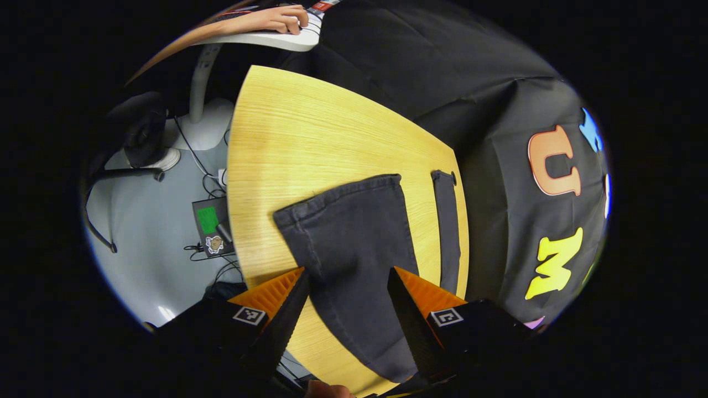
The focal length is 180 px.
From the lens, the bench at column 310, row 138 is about 172 mm away.
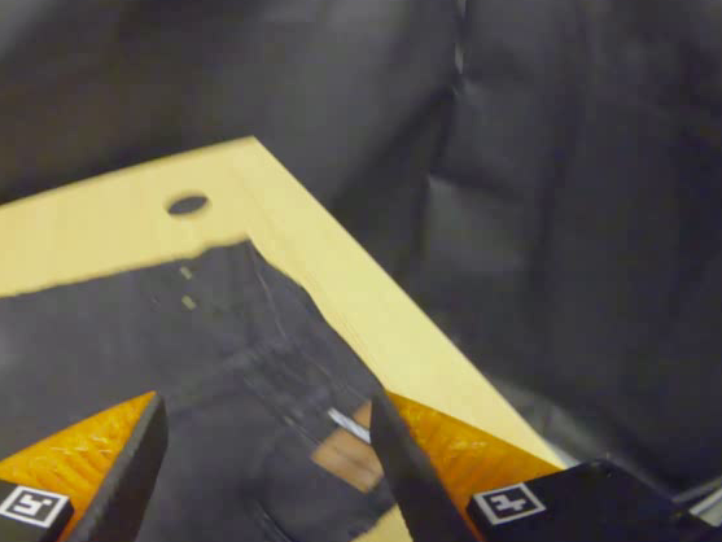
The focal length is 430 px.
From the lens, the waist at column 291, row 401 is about 270 mm away.
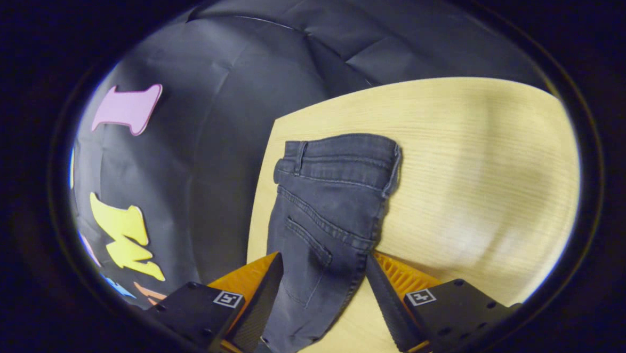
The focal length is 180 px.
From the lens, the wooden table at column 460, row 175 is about 85 mm away.
